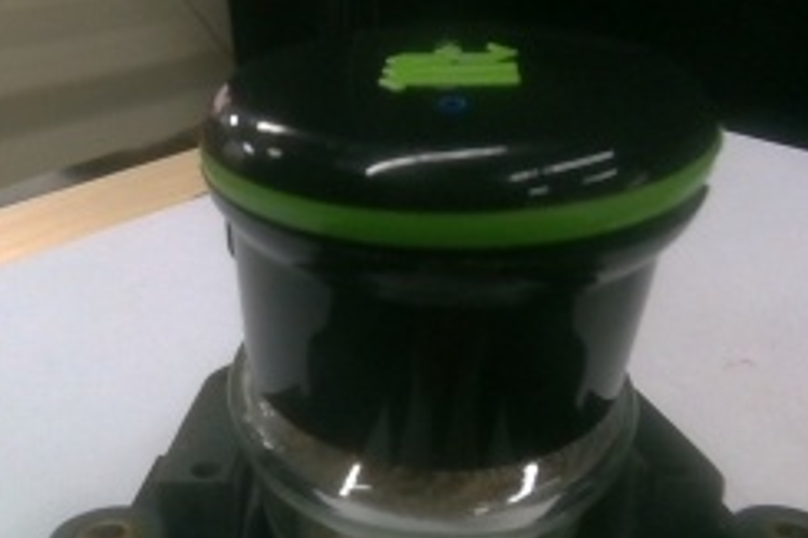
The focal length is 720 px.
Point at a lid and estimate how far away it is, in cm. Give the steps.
Position in the image: (476, 136)
Endpoints: (206, 138), (717, 138)
Size in pixels = 717 - 206 = 511 px
Physical size ≈ 3.7 cm
Depth = focal length * physical size / size in pixels = 720 * 3.7 / 511 = 5.2 cm
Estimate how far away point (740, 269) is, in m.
0.292
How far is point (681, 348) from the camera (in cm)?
24.8
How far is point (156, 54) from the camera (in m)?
1.439
